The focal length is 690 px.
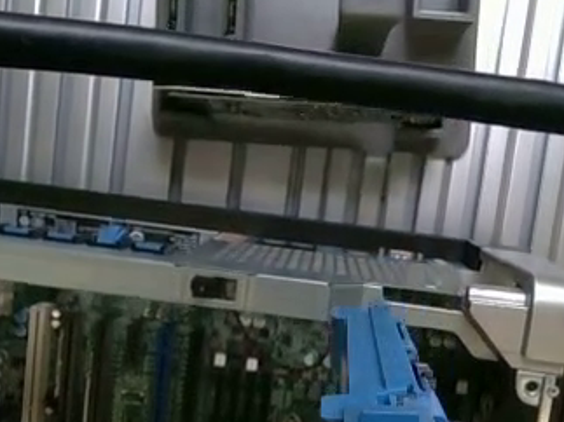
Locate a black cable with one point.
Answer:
(301, 67)

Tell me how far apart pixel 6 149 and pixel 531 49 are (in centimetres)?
35.2

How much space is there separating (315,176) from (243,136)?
5.4 centimetres

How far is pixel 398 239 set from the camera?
44.0 cm

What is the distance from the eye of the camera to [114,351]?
0.460 metres

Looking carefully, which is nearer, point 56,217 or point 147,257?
point 147,257

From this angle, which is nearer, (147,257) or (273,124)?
(147,257)

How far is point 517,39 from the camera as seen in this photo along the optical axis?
0.446 meters

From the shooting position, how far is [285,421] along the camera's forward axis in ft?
1.489

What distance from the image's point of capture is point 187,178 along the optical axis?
1.520ft

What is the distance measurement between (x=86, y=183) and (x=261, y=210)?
11.7cm

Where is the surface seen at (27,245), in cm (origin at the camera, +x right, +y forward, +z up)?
(-10.9, 30.4, -1.5)

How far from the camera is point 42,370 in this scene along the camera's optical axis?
0.454 m

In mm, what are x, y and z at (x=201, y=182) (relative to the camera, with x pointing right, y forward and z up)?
(-52, 463, 19)

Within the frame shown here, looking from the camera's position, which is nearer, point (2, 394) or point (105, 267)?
point (105, 267)

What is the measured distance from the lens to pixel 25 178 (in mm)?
470

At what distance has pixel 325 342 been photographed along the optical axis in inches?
17.70

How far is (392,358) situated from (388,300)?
15.3 centimetres
